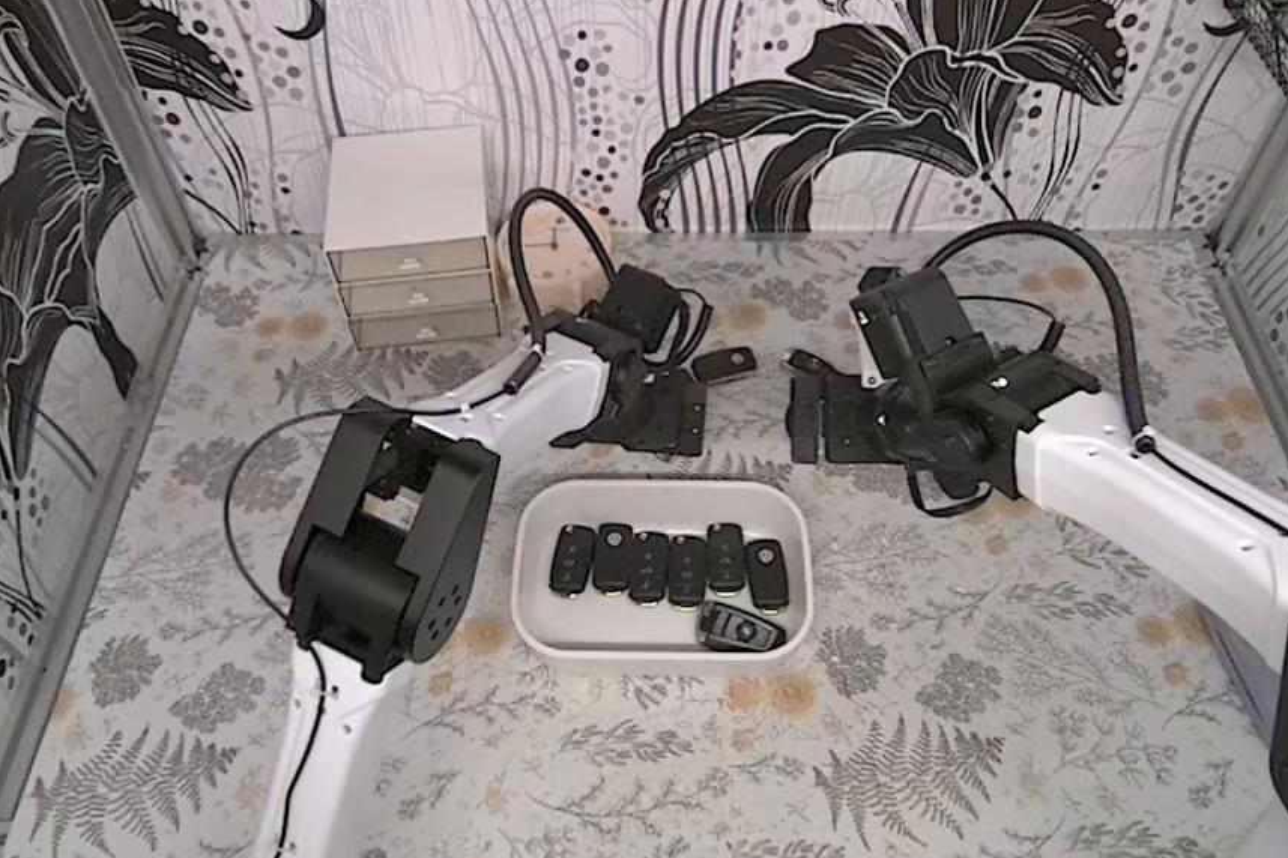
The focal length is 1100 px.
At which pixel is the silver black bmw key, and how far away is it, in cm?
(720, 622), 92.6 cm
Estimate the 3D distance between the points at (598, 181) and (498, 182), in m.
0.112
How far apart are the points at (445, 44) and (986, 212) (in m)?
0.627
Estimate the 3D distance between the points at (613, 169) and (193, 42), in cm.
43.7
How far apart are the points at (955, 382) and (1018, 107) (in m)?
0.567
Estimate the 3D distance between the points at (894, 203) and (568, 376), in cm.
63.7
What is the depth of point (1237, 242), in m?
1.246
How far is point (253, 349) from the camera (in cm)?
114.3
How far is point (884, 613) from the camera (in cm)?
94.8
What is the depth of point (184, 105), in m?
1.127
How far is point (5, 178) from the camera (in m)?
0.938
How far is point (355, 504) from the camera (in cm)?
60.7
